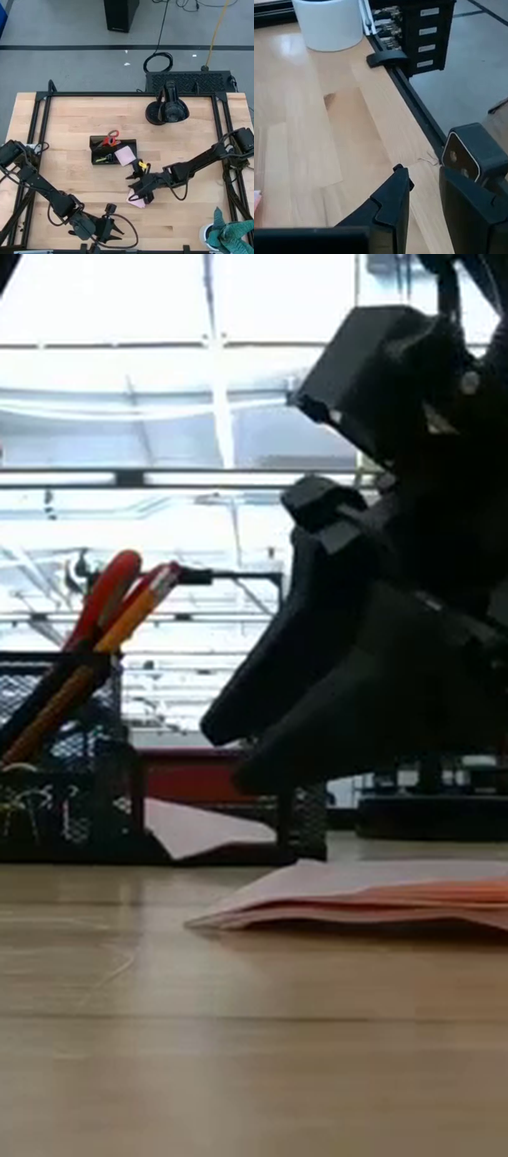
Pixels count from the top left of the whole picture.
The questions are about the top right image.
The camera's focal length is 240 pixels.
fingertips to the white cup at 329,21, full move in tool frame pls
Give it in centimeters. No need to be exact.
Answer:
11 centimetres to the left, 9 centimetres up and 28 centimetres forward in the hand's frame.
